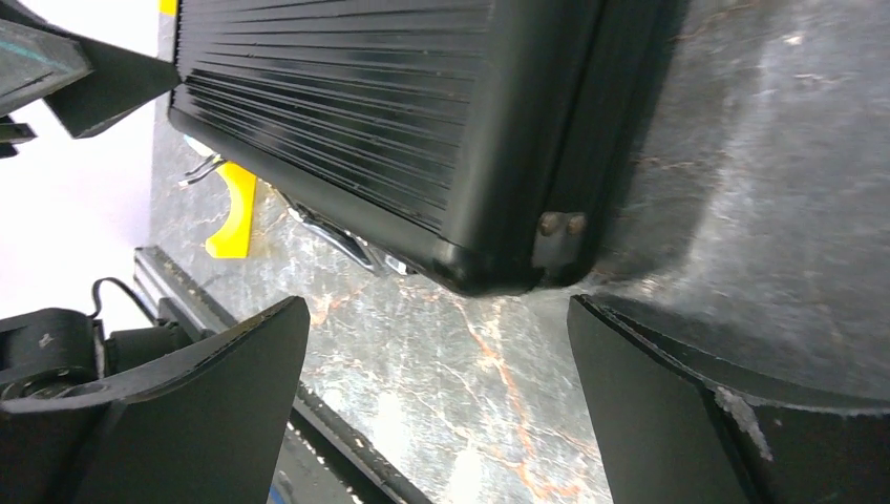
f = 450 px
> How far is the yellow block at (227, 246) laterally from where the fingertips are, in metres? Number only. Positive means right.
-0.170
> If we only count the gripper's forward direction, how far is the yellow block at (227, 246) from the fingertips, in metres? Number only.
0.150
